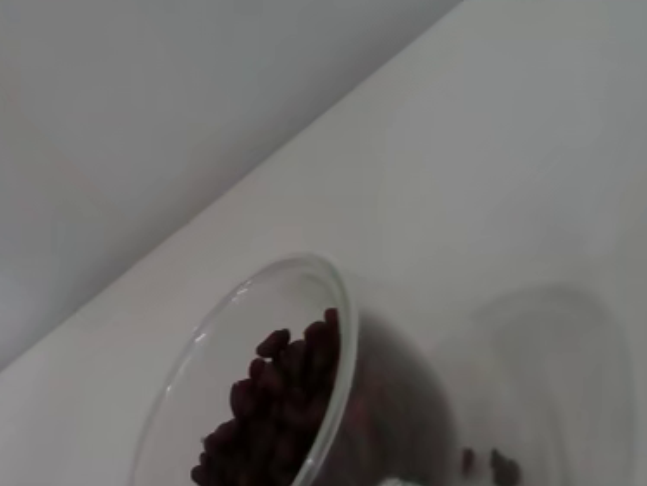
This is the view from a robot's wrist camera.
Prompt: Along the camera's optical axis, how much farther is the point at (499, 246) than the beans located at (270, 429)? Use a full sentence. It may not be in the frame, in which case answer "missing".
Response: With the beans located at (270, 429) set to zero depth, the point at (499, 246) sits at 2.6 inches.

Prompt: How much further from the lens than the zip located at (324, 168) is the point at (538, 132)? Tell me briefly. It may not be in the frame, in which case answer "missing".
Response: missing

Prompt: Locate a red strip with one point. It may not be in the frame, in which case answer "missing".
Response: missing

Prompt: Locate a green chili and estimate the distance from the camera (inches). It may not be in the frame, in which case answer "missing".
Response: missing

